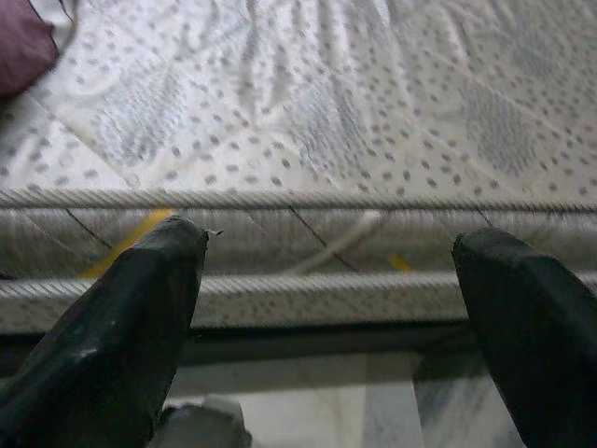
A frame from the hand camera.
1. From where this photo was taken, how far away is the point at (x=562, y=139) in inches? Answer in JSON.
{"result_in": 14.1}
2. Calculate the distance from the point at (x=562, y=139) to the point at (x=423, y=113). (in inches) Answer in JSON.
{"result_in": 5.4}
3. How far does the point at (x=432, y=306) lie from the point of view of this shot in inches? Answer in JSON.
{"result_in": 15.8}
